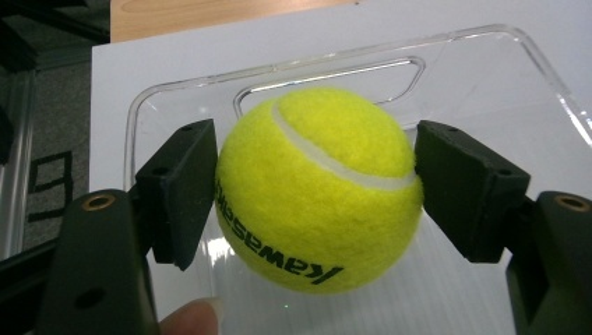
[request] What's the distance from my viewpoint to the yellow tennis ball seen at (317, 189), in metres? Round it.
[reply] around 0.08m
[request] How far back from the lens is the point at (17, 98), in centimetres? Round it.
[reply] around 97cm
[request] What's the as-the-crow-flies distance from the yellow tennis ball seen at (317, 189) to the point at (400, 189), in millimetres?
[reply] around 26mm
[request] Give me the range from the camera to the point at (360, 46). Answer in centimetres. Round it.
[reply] around 22cm
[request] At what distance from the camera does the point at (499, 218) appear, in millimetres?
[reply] around 78mm
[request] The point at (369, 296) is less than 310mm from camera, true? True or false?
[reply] true
